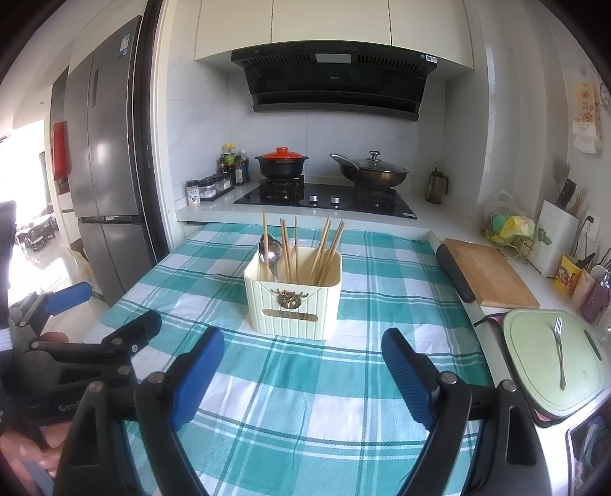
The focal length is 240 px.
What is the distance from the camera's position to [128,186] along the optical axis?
0.806 metres

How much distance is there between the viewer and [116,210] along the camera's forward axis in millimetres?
893

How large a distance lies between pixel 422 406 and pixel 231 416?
30.5 centimetres

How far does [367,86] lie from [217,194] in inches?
35.53

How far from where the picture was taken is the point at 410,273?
1.985 ft

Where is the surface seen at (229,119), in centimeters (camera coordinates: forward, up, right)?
(117.7, 87.5, -43.6)

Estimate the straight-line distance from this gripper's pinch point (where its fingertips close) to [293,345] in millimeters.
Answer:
296

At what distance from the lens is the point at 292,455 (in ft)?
0.764

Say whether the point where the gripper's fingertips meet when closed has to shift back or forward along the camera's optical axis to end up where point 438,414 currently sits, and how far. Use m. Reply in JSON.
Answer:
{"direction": "back", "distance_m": 0.069}

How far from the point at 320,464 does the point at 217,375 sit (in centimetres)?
21.6

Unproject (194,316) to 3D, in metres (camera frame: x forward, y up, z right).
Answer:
(0.456, -0.112, -0.229)

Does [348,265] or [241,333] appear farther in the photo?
[348,265]

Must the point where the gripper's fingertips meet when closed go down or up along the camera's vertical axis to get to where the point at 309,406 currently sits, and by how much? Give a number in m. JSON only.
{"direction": "down", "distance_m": 0.174}

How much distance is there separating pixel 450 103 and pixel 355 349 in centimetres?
128.1

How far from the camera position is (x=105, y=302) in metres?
1.439

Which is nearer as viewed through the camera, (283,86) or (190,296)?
(190,296)

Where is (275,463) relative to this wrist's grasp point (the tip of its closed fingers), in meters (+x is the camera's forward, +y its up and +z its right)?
(0.091, -0.222, -0.035)

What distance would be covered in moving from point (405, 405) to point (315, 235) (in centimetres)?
60.0

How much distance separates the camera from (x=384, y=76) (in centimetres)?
78.3

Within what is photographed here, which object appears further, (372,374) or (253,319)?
(253,319)

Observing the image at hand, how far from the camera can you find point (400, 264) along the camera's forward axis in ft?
2.107

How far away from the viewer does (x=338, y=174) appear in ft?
4.120

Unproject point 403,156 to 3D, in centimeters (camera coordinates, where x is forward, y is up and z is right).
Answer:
(112.1, 60.1, 56.5)

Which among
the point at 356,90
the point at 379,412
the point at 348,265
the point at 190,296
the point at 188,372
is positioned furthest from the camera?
the point at 356,90

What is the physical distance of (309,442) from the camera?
0.251 metres

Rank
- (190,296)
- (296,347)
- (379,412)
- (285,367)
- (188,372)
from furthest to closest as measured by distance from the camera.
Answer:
(190,296) → (296,347) → (285,367) → (379,412) → (188,372)

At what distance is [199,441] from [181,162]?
3.322 ft
